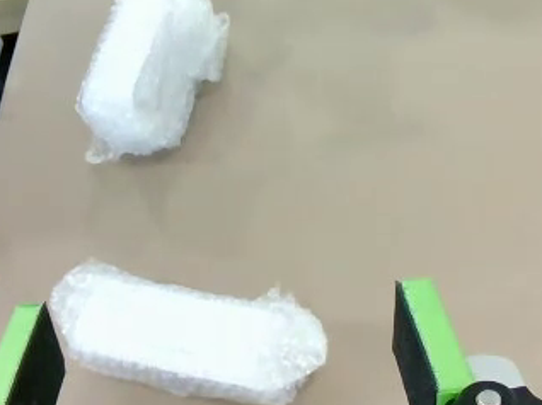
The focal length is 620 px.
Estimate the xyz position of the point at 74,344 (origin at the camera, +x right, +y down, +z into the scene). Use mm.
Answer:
(-123, 92, 373)

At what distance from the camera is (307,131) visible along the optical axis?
0.506m

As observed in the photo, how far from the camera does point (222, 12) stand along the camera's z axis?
22.31 inches

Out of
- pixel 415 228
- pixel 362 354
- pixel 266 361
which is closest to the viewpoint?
pixel 266 361

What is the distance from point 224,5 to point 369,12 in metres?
0.139

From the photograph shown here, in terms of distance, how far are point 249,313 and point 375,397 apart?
0.395ft

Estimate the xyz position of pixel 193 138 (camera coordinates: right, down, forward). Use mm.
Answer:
(-65, -53, 513)

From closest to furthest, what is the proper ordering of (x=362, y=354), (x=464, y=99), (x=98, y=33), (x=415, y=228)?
1. (x=362, y=354)
2. (x=415, y=228)
3. (x=464, y=99)
4. (x=98, y=33)

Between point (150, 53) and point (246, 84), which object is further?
point (246, 84)

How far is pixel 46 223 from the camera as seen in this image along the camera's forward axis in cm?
49.1

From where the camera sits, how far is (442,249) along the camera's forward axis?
0.454 m

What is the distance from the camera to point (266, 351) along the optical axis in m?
0.356

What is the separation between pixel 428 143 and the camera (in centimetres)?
49.2

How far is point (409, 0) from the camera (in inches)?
21.83

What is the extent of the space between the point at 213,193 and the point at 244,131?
0.060m

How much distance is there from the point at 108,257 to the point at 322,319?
173mm

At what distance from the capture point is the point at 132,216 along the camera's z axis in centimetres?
48.9

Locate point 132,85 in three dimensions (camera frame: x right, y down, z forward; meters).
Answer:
(-0.102, -0.085, 0.443)

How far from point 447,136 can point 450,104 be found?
32mm

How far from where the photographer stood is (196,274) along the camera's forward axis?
0.464 meters

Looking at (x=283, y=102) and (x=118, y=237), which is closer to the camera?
(x=118, y=237)

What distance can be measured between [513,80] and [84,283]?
0.388 m

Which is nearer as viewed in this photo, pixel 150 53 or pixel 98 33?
pixel 150 53
